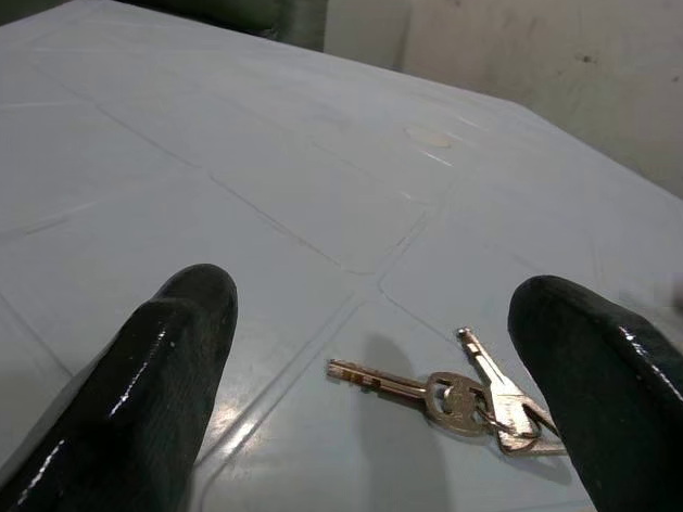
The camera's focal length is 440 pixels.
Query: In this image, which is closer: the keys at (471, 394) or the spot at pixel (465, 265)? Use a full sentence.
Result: Of the keys at (471, 394) and the spot at pixel (465, 265), the camera is closer to the keys at (471, 394).
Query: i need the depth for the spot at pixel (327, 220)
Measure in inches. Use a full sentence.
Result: The camera sees the spot at pixel (327, 220) at a depth of 9.0 inches.
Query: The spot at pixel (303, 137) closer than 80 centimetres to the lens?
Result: Yes.
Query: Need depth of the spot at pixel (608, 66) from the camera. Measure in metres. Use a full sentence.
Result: Relative to the camera, the spot at pixel (608, 66) sits at a depth of 0.870 metres.
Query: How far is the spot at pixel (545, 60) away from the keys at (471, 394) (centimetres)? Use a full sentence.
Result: The distance separating the spot at pixel (545, 60) and the keys at (471, 394) is roughly 105.1 centimetres.
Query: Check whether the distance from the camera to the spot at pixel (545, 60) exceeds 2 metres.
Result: No.
